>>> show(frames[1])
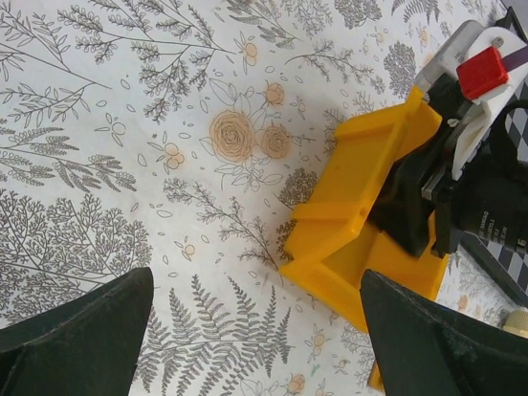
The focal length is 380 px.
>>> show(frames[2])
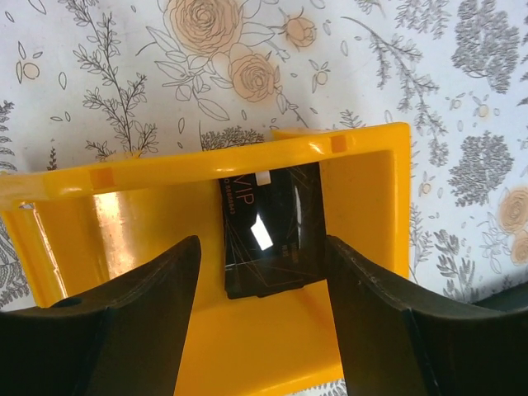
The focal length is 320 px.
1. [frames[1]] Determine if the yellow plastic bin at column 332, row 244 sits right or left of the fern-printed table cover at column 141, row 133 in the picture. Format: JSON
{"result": "right"}
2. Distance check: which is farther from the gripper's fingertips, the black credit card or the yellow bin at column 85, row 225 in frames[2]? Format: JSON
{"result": "yellow bin"}
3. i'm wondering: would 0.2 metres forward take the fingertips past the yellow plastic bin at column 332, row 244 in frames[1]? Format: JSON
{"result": true}
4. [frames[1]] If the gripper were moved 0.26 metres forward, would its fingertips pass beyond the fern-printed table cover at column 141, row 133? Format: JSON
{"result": true}
